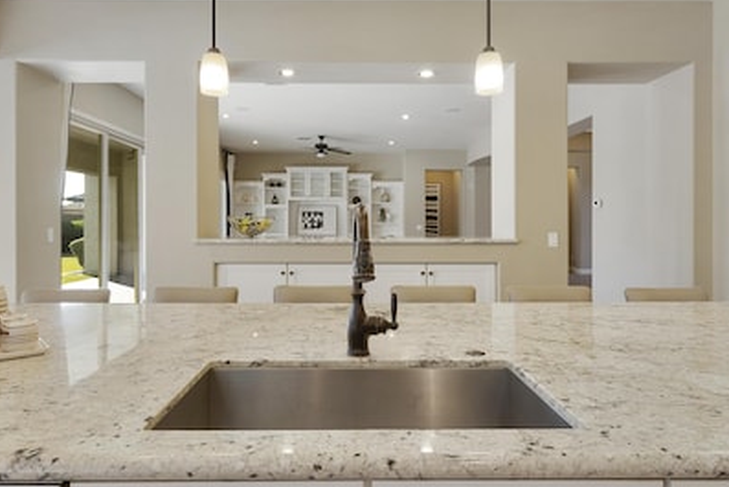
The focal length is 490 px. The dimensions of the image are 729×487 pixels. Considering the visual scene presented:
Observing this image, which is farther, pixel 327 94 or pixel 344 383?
pixel 327 94

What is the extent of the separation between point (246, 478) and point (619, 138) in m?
4.70

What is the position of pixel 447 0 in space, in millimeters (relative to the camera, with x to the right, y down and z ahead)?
(583, -1724, 3383)

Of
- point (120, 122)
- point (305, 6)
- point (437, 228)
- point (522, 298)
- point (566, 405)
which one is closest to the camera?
point (566, 405)

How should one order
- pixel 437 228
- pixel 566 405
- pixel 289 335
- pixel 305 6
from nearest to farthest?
pixel 566 405 → pixel 289 335 → pixel 305 6 → pixel 437 228

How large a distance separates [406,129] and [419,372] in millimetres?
6872

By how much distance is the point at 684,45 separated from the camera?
3.40 meters

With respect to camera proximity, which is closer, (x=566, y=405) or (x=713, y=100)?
(x=566, y=405)

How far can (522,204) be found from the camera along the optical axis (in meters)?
3.50

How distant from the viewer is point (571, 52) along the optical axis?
3428 millimetres

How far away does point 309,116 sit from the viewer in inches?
266

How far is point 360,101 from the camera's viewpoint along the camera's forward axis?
597 centimetres

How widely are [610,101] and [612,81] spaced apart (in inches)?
30.6

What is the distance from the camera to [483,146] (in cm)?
802

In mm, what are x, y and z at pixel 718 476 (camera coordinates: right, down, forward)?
(501, 328, 716)

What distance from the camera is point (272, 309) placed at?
1.80 meters

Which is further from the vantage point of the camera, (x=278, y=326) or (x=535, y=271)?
(x=535, y=271)

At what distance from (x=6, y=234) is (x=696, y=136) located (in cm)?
492

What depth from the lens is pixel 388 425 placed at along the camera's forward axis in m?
1.20

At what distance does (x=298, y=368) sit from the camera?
1.20m

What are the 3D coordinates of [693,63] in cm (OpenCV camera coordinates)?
(232, -128, 341)

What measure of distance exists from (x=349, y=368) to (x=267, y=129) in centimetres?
701

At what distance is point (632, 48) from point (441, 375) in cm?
328
